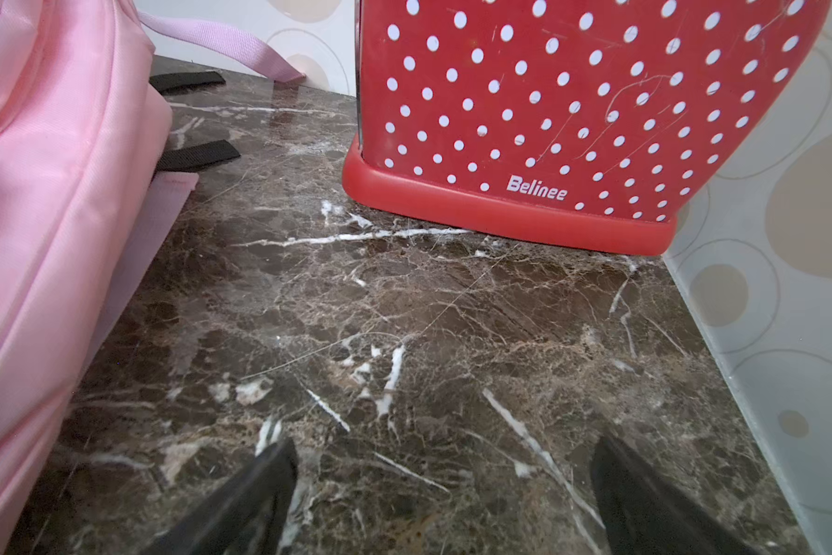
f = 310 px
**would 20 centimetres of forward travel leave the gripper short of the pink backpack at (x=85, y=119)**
No.

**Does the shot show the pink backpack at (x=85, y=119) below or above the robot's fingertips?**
Above.

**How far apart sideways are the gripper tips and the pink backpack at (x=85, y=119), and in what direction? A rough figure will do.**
17 centimetres left.

